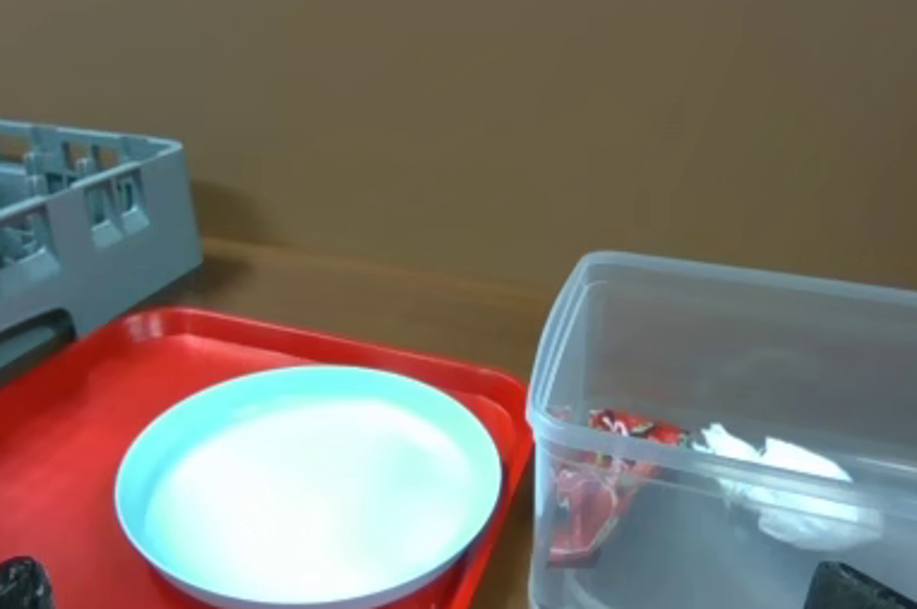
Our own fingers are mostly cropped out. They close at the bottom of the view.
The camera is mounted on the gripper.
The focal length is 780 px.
the plate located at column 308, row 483 left or right of hand: Left.
left or right from the fingertips to the white napkin located at column 822, row 526: Right.
